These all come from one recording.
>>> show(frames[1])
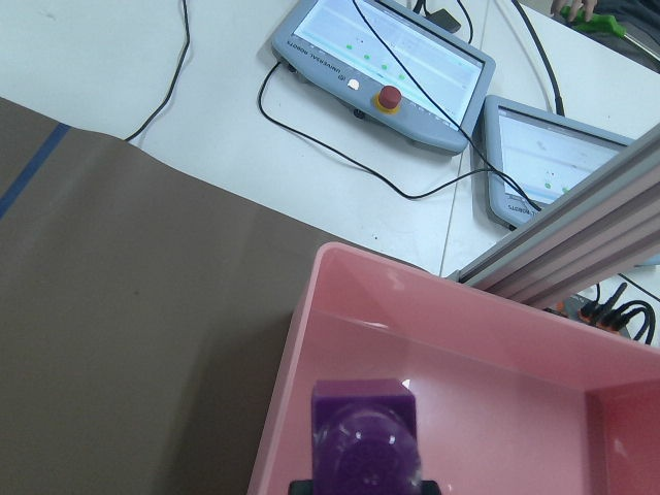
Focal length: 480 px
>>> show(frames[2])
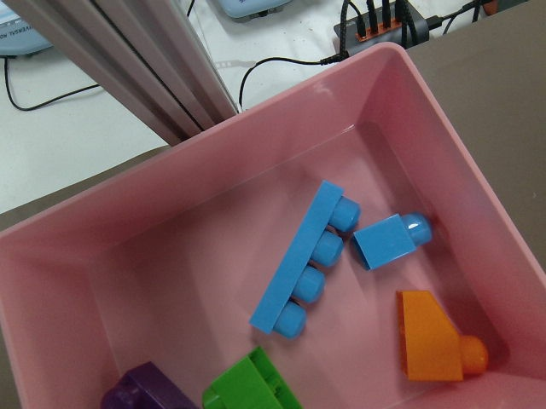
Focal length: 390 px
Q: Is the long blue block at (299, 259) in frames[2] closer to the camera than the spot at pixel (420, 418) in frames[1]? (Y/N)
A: Y.
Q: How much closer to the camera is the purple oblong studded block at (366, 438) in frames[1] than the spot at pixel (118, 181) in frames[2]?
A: 120 mm.
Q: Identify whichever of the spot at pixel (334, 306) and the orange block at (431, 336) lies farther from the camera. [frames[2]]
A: The spot at pixel (334, 306).
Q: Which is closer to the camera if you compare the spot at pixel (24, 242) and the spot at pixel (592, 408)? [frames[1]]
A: The spot at pixel (24, 242).
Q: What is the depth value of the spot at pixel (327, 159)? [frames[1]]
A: Roughly 617 mm.
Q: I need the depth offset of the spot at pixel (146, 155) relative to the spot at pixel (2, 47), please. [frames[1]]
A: Roughly -132 mm.
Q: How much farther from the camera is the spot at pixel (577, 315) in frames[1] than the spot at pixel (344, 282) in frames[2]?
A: 251 mm.
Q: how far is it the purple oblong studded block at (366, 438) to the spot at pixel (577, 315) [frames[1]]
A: Roughly 517 mm.
